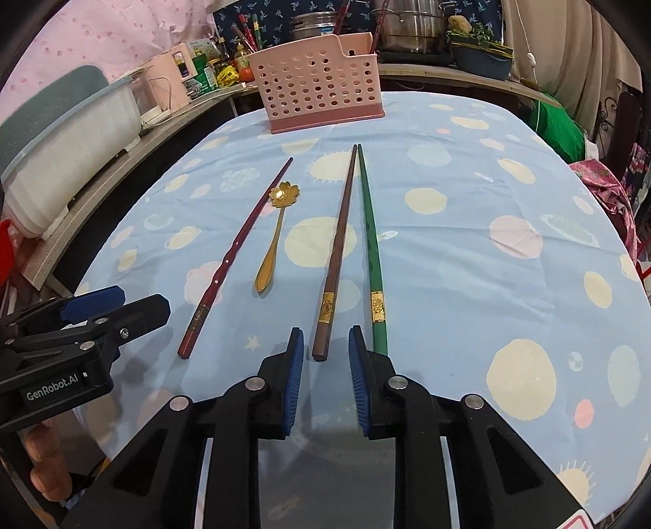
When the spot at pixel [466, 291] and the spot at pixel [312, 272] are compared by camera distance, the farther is the spot at pixel [312, 272].
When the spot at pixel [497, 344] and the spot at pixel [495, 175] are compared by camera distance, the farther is the spot at pixel [495, 175].
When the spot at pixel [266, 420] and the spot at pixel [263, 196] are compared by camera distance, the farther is the spot at pixel [263, 196].
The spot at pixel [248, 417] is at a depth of 5.8cm.
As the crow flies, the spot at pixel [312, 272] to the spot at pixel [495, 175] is 20.1cm.
